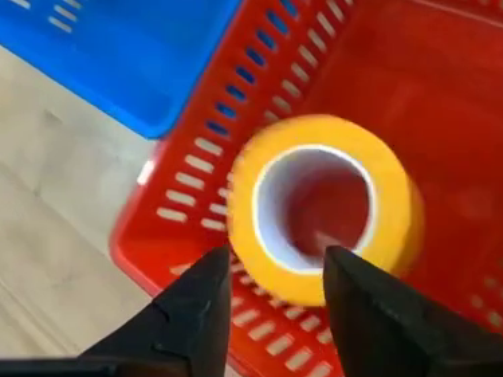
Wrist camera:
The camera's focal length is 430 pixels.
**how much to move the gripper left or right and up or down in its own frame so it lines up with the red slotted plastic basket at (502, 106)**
Shift 3.2 in right and 1.2 in up.

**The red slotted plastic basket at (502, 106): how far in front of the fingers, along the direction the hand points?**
2.2 in or so.

